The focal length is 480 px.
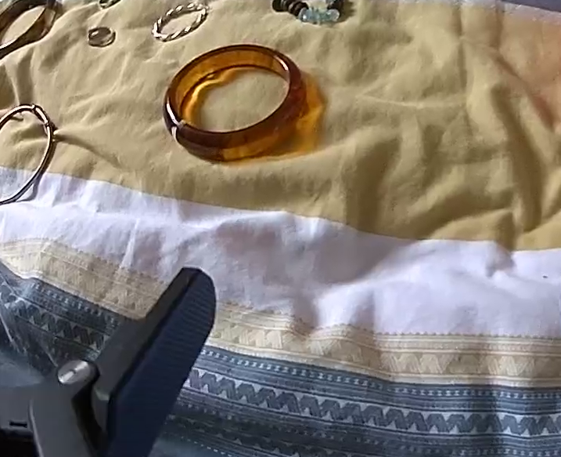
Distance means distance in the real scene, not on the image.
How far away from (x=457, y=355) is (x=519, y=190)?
8.8cm

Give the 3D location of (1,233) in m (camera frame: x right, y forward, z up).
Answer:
(-0.162, 0.245, -0.010)

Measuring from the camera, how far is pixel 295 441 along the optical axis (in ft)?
0.567

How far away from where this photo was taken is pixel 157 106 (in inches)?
10.03

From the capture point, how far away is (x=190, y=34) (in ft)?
0.950

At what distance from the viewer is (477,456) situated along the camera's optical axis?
0.158 metres

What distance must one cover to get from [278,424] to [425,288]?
0.081m

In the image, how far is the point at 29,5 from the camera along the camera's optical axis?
13.99 inches

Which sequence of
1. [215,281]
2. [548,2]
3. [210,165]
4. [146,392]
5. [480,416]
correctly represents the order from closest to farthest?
[146,392], [480,416], [215,281], [210,165], [548,2]

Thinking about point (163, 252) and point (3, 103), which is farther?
point (3, 103)

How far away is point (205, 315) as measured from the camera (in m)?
0.113

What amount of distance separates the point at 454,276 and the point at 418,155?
0.062 metres

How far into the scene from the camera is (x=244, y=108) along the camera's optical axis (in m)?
0.243

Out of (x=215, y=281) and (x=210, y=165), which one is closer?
(x=215, y=281)

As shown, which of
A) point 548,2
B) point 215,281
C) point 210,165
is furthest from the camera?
point 548,2

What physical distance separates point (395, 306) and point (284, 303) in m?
0.044

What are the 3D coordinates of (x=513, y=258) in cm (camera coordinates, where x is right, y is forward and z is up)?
(10.1, 19.4, -1.6)

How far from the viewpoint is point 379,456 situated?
16.6 cm

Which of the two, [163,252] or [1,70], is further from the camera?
[1,70]

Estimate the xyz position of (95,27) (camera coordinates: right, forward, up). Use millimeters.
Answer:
(-143, 315, 137)

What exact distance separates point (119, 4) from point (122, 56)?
0.245 feet

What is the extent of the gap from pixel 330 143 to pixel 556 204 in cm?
11.4

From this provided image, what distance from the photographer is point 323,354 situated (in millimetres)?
178
